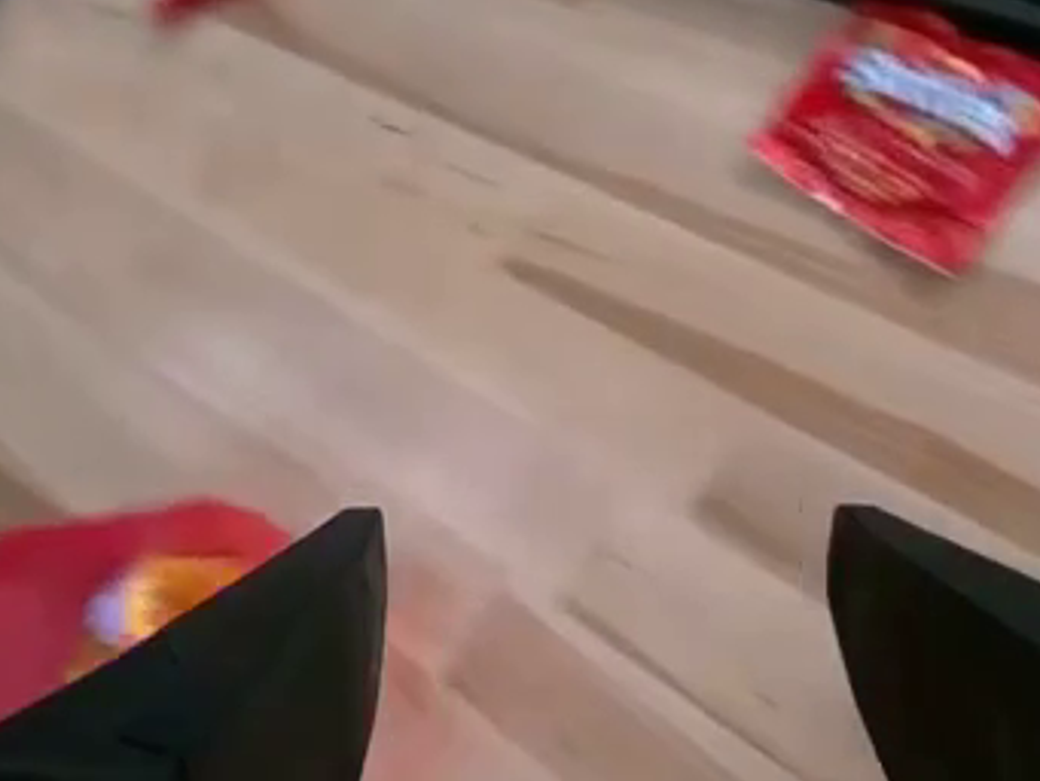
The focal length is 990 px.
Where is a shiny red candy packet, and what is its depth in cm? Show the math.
Position in the image: (919, 120)
Opposite edges: (822, 48), (1018, 189)
Apparent size = sqrt((1018 - 822)^2 + (189 - 48)^2) = 241 px
Physical size ≈ 8.2 cm
Depth = focal length * physical size / apparent size = 990 * 8.2 / 241 = 33.7 cm
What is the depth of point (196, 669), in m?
0.07
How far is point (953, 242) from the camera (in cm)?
30.7
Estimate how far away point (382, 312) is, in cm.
39.2
